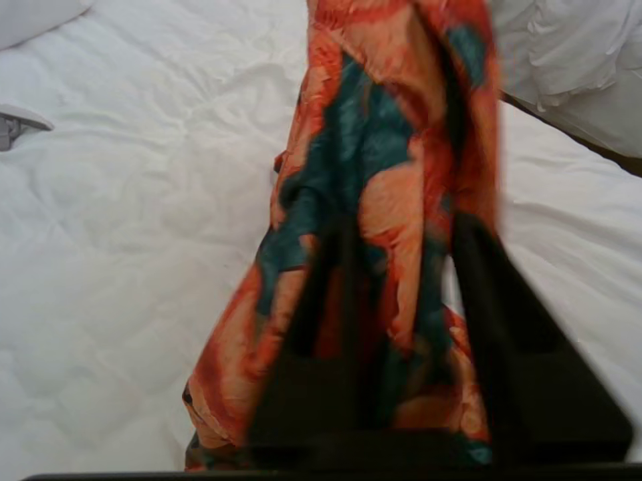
- distance from camera to the rumpled white duvet @ (637, 73): 85.9 cm
- dist the surface at (164, 277) to the rumpled white duvet @ (637, 73): 100.2 cm
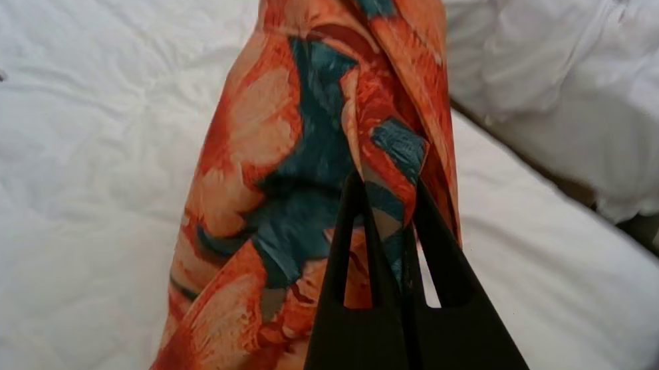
- distance from camera to the rumpled duvet @ (582, 52): 92.7 cm
- dist the surface at (2, 141) to the rumpled duvet @ (582, 52): 104.7 cm
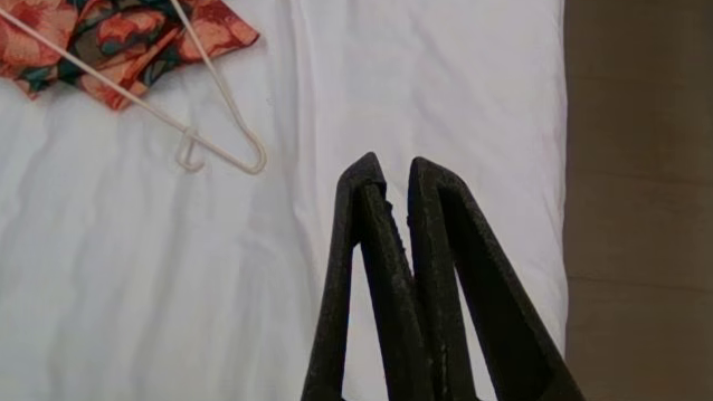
- distance from camera to the surface at (378, 0): 67.0 cm
- dist the surface at (712, 99) to the surface at (200, 123): 109.0 cm
